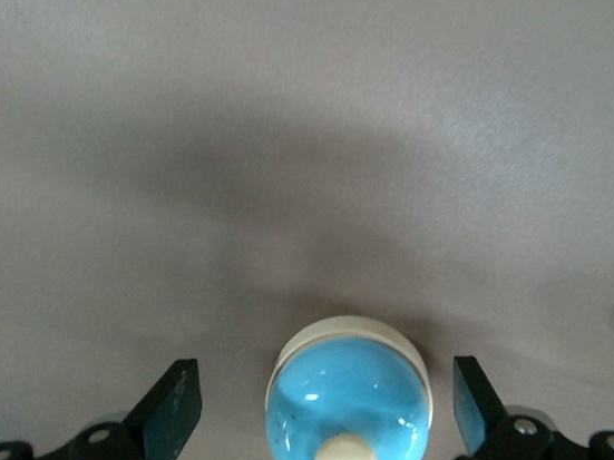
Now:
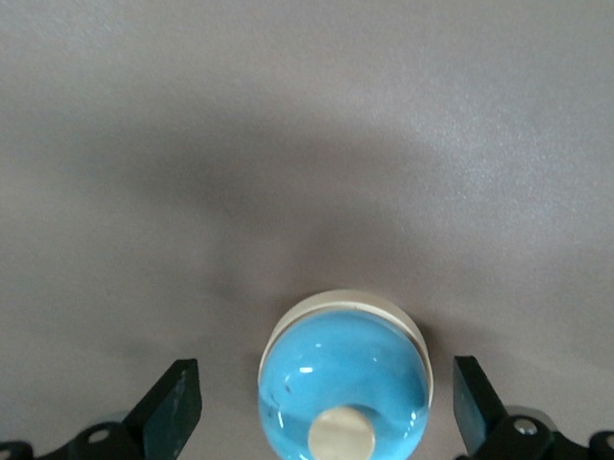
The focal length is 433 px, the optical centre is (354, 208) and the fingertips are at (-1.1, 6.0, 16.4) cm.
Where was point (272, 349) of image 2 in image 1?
[279, 373]
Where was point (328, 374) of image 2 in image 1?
[332, 401]
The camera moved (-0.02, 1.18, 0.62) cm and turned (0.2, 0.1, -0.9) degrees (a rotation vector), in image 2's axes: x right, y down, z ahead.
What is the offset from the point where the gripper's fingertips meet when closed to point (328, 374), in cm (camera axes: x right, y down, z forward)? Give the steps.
In image 1: (332, 401)
Lens distortion: small
Corrected for the turn = (332, 401) rotated by (-0.2, -0.1, 0.9) degrees = (328, 402)
Disparity in y = 402 - 374 = 28 px
Pixels from centre = 402 - 208 = 194 px
Depth = (focal length * move down - pixels from centre * move ahead) / disparity = (433 * 1.18 - 194 * 0.62) / 28 = (510.94 - 120.28) / 28 = 390.66 / 28 = 14.0 cm
Right of the camera = (x - centre x) * depth / focal length = (328 - 354) * 14.0 / 433 = -0.8 cm
Down from the camera = (y - centre y) * depth / focal length = (374 - 208) * 14.0 / 433 = 5.4 cm
Offset = (right, down, depth) - fingertips = (-0.8, 5.4, 14.0) - (-1.1, 6.0, 16.4) = (0.3, -0.6, -2.4) cm
If I closed now, would that point be between the fingertips? yes
